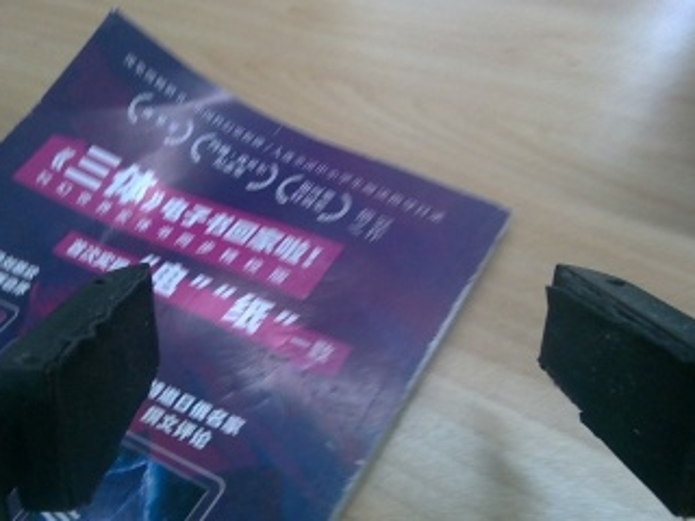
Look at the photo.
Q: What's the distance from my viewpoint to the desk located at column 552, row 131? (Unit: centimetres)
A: Estimated at 19.6 centimetres.
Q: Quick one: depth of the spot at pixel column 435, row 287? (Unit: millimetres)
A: 149 millimetres from the camera.
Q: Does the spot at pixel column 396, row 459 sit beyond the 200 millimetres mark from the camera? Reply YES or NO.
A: NO
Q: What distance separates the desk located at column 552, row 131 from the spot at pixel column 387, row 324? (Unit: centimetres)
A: 11.3 centimetres
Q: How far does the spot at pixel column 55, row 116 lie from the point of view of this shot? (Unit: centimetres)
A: The depth is 18.6 centimetres.
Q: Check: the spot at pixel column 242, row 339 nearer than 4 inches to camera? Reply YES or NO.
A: NO
